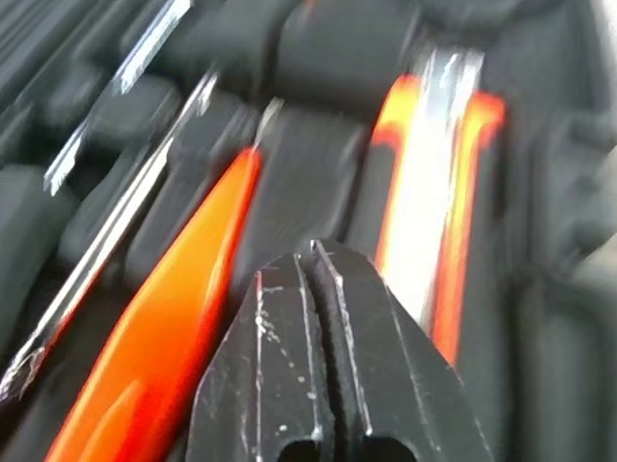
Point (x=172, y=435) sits 0.08 metres from the camera.
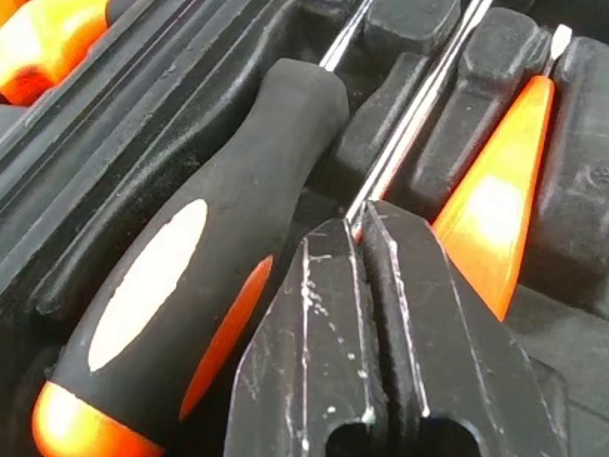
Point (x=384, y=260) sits 0.08 metres from the camera.
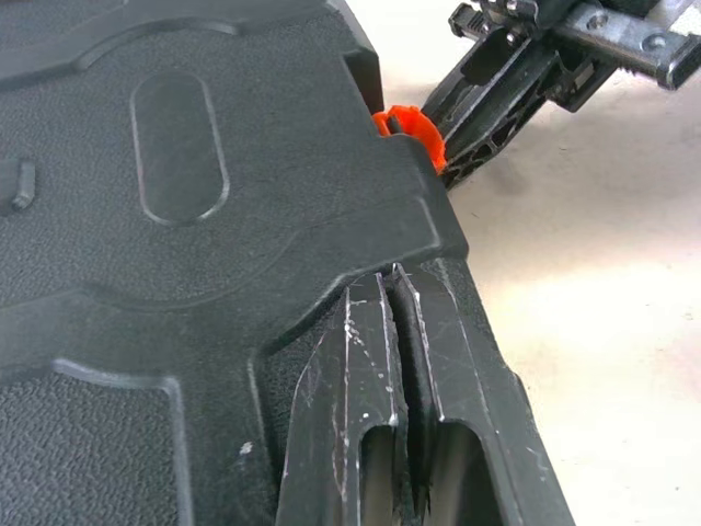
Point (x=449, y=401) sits 0.06 metres from the camera.
